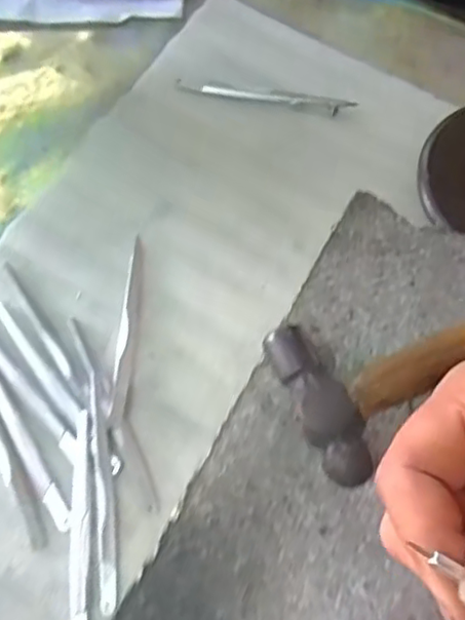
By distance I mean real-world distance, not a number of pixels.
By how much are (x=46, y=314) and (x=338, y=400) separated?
0.535 ft

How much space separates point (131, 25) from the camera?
413 millimetres

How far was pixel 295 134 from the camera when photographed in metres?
0.379

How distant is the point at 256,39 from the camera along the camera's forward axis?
0.404m

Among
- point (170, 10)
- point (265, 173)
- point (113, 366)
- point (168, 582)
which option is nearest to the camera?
point (168, 582)

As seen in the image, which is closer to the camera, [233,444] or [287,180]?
[233,444]

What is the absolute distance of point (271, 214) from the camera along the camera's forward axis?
359 millimetres

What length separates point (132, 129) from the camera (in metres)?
0.374

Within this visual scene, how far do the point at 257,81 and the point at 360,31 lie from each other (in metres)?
0.083

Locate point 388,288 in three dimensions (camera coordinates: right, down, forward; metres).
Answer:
(0.068, -0.009, 0.283)

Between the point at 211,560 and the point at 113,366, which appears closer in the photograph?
the point at 211,560

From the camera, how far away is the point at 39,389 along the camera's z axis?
1.039 feet

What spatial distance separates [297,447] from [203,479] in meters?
0.038

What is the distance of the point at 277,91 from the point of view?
0.390 m

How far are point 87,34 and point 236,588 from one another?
338 millimetres

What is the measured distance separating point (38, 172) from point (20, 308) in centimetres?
8.6

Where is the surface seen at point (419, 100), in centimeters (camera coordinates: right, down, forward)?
(11.4, -12.8, 38.9)

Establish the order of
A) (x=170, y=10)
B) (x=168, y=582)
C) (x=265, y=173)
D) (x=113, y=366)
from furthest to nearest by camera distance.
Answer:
(x=170, y=10) → (x=265, y=173) → (x=113, y=366) → (x=168, y=582)

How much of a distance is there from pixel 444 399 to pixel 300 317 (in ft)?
0.305

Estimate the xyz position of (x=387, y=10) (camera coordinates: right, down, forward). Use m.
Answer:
(0.104, -0.201, 0.428)

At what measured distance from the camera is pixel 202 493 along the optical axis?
0.819 feet

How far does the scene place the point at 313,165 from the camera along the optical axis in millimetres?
371
